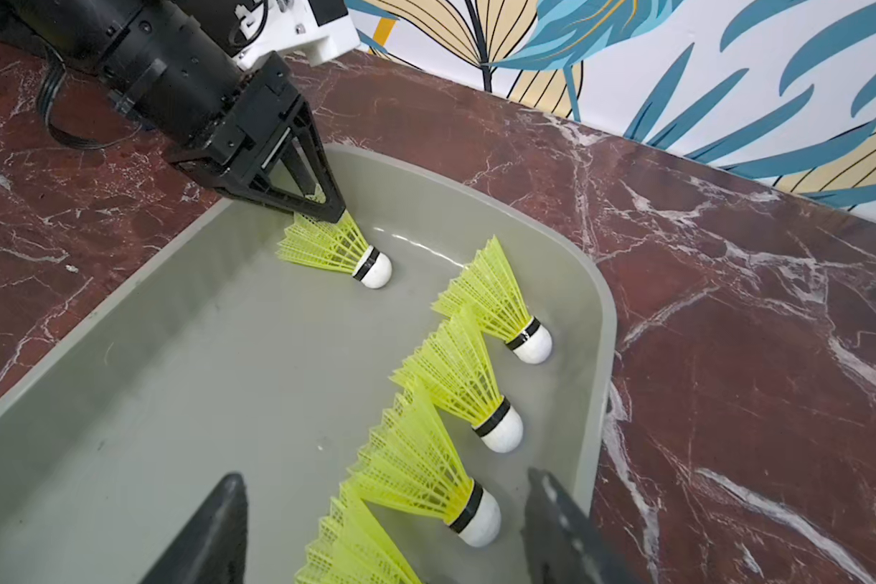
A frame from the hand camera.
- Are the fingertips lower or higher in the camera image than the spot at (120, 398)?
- Lower
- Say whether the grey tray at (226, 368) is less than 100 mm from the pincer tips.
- No
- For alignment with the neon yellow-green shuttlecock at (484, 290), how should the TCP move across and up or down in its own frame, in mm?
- Right: 63 mm / down: 90 mm
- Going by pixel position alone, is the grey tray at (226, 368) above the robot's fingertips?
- Yes
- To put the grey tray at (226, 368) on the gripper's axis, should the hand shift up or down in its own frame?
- Down
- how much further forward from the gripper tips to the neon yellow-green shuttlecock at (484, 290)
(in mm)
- Around 200 mm
